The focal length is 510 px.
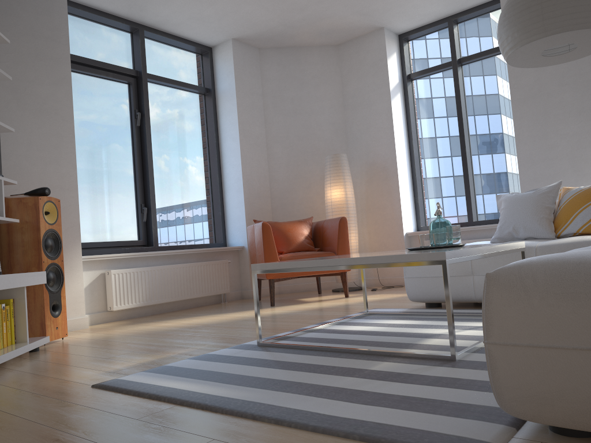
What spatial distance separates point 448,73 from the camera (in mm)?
5938

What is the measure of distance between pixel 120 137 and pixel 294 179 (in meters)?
2.05

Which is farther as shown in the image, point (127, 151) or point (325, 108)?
point (325, 108)

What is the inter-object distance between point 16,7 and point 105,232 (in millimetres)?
2053

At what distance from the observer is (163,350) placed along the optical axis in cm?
288

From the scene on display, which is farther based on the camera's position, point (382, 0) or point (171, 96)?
point (171, 96)

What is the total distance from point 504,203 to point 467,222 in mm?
1628

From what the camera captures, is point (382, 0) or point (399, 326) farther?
point (382, 0)

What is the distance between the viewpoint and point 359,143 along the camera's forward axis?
6.17 meters

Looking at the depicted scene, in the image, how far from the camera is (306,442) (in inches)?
52.2

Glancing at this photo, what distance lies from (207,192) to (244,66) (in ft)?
5.09

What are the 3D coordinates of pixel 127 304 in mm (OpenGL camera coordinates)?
(-1509, -748, -4592)

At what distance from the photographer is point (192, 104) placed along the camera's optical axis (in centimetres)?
597

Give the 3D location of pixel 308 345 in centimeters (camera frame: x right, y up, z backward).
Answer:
(6, -61, -250)

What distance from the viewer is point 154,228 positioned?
17.2ft

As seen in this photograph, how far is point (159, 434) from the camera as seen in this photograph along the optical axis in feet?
4.88

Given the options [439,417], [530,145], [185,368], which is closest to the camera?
[439,417]

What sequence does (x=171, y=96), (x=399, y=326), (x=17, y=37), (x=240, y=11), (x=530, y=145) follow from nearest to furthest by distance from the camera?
(x=399, y=326), (x=17, y=37), (x=530, y=145), (x=240, y=11), (x=171, y=96)

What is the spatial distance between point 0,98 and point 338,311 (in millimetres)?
3059

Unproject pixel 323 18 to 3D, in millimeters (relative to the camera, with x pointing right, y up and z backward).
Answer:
(305, 2219, -5583)

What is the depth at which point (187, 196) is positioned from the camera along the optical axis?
19.0 feet

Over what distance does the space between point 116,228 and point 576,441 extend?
4.58 metres

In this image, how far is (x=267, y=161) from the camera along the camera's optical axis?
618cm
